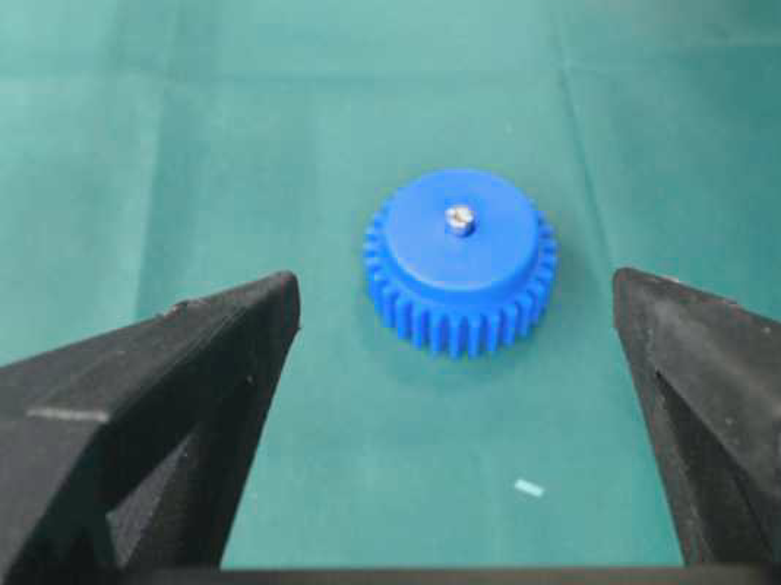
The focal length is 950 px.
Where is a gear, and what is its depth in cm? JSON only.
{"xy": [461, 258], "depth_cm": 42.1}
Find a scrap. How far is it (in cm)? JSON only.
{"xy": [528, 486], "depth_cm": 40.0}
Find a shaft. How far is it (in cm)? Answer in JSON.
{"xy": [458, 221], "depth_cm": 42.9}
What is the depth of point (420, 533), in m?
0.385
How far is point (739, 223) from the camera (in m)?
0.495
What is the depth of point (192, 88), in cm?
53.0
